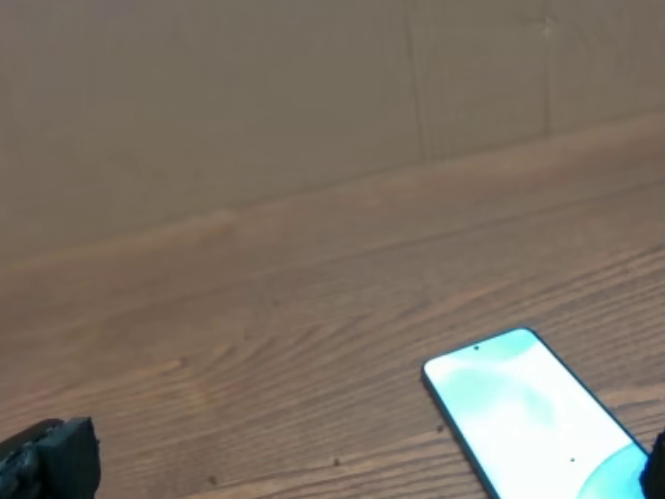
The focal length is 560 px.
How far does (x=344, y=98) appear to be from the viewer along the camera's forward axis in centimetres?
57.4

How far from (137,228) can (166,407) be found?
29.7 cm

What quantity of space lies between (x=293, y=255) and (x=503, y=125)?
0.286 m

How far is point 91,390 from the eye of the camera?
393 millimetres

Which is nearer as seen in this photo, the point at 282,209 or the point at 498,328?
the point at 498,328

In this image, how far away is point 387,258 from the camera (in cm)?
46.1

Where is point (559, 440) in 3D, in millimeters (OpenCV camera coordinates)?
(113, 94, 269)

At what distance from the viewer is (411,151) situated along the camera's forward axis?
0.608m

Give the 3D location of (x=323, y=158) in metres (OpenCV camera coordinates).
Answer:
(-0.009, -0.098, 0.600)

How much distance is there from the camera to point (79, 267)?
0.568 metres

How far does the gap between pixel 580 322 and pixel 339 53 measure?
13.83 inches

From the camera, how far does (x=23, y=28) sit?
51.3cm

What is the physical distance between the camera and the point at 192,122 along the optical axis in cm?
56.8

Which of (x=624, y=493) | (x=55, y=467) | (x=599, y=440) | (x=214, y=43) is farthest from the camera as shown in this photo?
(x=214, y=43)

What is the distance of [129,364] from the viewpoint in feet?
1.350

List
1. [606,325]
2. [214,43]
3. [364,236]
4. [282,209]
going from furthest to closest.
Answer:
1. [282,209]
2. [214,43]
3. [364,236]
4. [606,325]

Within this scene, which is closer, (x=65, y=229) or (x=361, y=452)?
(x=361, y=452)

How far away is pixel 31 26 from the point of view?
51.3 cm

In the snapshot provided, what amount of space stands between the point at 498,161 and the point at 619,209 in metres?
0.154

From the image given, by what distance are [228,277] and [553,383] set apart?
0.947 ft

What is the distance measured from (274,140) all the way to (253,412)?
12.74 inches

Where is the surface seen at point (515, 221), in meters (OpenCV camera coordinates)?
(0.157, -0.024, 0.470)

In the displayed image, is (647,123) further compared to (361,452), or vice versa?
(647,123)
